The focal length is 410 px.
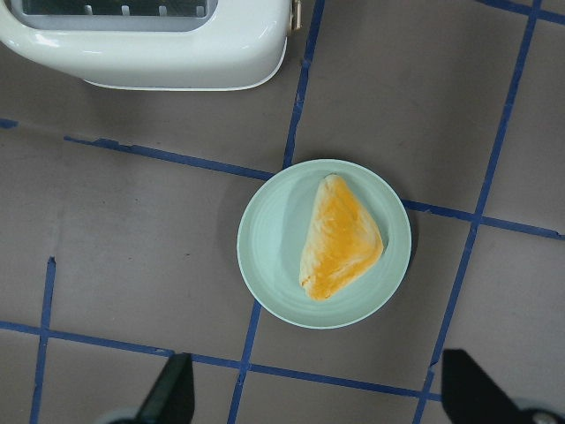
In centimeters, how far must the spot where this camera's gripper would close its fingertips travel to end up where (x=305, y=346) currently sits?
36.8

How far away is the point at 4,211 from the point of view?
465 mm

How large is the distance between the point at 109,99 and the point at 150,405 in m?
0.412

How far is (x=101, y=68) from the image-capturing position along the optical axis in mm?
313

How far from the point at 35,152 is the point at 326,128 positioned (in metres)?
0.328

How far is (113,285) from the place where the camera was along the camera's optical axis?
48.6 centimetres

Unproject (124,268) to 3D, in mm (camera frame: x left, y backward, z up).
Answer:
(193, -483, -70)

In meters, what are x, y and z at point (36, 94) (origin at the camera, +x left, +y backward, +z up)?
(0.275, -0.445, 0.125)

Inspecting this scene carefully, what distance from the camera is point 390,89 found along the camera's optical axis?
463 mm

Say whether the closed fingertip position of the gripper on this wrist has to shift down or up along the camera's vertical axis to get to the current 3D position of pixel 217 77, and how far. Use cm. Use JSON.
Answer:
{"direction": "up", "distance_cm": 17.6}

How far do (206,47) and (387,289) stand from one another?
0.336 metres

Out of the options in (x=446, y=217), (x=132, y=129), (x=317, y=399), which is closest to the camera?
(x=132, y=129)

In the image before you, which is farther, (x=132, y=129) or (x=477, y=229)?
(x=477, y=229)

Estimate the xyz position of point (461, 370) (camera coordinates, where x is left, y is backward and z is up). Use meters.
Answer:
(-0.056, -0.130, -0.052)

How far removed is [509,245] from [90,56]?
489 millimetres

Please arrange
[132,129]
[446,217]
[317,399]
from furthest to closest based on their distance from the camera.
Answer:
1. [317,399]
2. [446,217]
3. [132,129]

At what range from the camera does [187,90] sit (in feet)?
1.476

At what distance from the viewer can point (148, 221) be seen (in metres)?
0.475

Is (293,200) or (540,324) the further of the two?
(540,324)

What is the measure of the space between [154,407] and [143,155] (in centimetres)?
39.1

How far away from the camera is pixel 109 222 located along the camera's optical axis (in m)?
0.473

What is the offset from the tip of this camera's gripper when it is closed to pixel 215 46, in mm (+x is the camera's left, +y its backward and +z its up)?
(63, -136, 178)

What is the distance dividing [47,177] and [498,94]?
0.523 meters

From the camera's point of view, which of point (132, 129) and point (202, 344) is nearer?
point (132, 129)

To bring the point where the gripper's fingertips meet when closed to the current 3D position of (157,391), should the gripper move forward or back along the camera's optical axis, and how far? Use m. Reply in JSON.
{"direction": "back", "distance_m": 0.042}

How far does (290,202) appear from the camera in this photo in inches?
18.61

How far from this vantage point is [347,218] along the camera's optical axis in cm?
44.2
